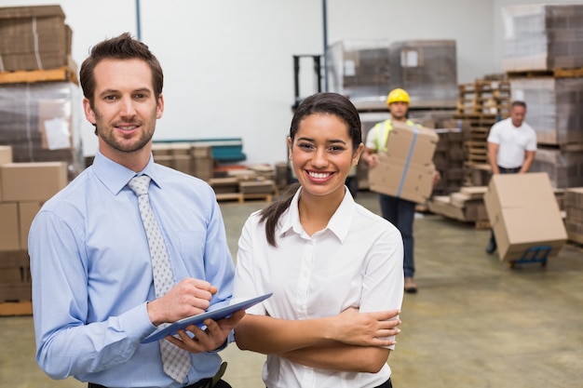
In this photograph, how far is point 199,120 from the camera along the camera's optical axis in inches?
627

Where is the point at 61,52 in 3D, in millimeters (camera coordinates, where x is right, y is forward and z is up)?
(-2255, 7207, 1385)

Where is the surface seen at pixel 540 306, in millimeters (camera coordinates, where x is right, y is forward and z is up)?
(2175, 6434, -984)

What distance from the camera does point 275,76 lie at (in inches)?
632

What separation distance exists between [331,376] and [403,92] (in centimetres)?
521

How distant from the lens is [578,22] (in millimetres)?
9594

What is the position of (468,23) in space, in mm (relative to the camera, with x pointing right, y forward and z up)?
(4041, 16781, 3882)

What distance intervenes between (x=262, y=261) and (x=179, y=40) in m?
14.3

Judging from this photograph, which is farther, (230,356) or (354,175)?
(354,175)

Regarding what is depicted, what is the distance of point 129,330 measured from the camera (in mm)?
1756

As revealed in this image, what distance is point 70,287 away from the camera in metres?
1.79

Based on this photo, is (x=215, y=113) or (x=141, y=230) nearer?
(x=141, y=230)

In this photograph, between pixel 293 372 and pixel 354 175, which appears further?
pixel 354 175

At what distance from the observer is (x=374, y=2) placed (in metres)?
16.4

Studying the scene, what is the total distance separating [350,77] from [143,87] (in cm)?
1230

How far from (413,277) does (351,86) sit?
277 inches

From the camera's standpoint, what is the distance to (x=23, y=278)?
6383 mm

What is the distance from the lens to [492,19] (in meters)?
16.9

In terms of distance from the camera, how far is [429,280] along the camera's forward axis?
7566 millimetres

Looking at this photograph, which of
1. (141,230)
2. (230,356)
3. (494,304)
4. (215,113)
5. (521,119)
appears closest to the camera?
(141,230)

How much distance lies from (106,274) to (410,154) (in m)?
5.47

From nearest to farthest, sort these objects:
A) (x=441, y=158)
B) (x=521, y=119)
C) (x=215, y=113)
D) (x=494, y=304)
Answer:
(x=494, y=304)
(x=521, y=119)
(x=441, y=158)
(x=215, y=113)

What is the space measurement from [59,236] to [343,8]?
15186 mm
